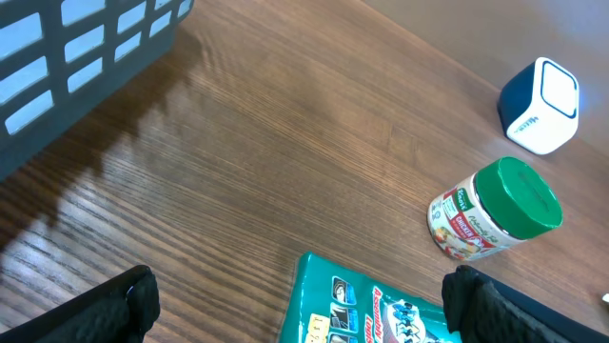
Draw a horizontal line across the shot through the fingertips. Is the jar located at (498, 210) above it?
yes
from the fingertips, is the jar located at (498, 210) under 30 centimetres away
yes
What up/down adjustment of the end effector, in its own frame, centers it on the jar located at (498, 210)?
5.6 centimetres down
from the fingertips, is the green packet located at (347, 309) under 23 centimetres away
yes
